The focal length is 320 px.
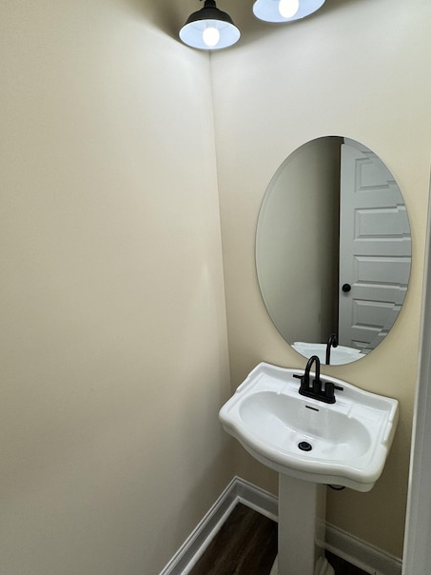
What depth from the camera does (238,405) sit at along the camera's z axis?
53.1 inches

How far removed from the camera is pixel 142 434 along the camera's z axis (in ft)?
4.02

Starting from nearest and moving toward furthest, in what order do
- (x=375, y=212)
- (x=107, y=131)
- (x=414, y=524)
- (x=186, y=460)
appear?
(x=414, y=524)
(x=107, y=131)
(x=375, y=212)
(x=186, y=460)

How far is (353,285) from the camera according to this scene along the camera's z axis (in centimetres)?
130

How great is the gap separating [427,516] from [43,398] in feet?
2.98

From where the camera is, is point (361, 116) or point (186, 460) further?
point (186, 460)

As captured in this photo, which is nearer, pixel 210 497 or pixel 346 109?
pixel 346 109

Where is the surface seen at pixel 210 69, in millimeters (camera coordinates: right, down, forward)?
(-22, -981, 1390)

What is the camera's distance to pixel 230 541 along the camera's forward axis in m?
1.65

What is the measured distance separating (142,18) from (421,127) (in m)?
1.01

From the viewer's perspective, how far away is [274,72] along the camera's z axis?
125cm

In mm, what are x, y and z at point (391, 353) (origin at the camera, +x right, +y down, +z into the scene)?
(676, 250, 1241)

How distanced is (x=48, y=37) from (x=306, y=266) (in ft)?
3.86

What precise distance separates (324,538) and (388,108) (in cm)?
185

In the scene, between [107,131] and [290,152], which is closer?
[107,131]

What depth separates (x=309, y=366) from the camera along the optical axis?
1314 mm

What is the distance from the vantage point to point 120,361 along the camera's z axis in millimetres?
1123

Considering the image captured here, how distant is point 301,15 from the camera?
1.08 meters

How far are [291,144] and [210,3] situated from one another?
573 mm

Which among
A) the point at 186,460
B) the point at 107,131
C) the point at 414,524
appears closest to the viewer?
the point at 414,524

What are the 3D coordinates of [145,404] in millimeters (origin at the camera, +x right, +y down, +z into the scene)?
(-267, 437, 1227)

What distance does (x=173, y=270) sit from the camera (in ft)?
4.27

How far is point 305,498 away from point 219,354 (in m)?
0.68
